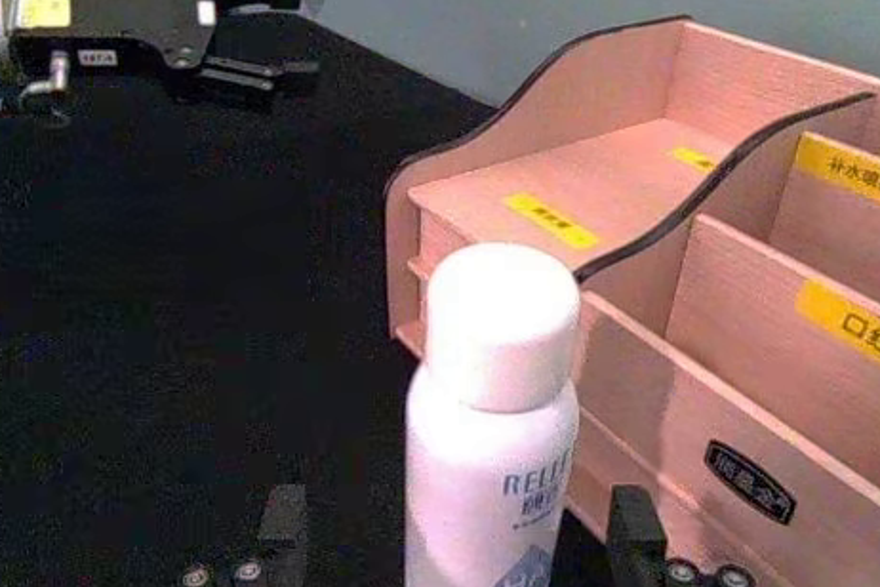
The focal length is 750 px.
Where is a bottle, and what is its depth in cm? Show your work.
Pixel: (494, 395)
Opposite edges: (406, 451), (570, 452)
Apparent span = √((570 - 406)² + (452 - 451)²) = 164 px
Real span ≈ 4.0 cm
Distance = focal length · real span / apparent span = 750 · 4.0 / 164 = 18.3 cm
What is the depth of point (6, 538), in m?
0.282
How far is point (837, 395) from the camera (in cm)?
25.3
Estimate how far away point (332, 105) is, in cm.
65.3
